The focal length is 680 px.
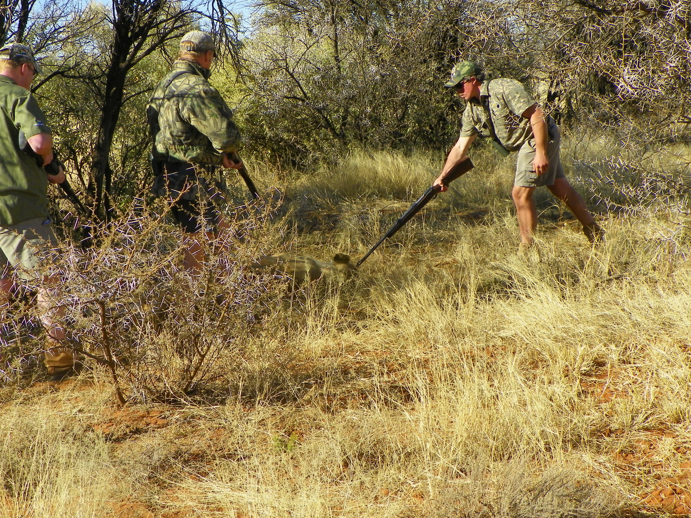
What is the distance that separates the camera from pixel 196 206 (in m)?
4.20

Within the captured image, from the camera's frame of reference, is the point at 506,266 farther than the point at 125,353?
Yes

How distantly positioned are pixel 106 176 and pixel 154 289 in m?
3.74

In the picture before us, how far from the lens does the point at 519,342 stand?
4.12m

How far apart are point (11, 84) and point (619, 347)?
382 cm

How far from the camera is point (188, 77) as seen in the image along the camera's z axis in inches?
180

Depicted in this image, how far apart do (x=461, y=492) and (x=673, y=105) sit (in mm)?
3832

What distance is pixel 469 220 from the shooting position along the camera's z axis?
7.30m

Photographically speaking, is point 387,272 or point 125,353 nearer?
point 125,353

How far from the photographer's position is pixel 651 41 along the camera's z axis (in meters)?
4.96

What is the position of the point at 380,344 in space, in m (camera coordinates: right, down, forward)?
(0.22, 0.55, 4.37)

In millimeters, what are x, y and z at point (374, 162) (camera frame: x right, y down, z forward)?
(383, -1291, 9078)

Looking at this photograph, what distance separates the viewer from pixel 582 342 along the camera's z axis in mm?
4032

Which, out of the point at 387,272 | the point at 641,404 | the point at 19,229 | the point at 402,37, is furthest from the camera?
the point at 402,37

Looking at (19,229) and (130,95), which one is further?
(130,95)

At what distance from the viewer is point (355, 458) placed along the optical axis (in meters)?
3.01

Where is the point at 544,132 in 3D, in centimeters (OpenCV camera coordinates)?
(154, -98, 531)

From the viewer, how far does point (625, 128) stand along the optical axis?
17.7ft

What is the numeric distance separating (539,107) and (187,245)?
3122 mm

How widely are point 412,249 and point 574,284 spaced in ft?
5.71

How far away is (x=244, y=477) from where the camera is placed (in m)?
2.86

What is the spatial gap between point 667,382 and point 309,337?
2072 millimetres

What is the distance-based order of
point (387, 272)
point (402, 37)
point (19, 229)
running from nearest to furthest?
point (19, 229) < point (387, 272) < point (402, 37)
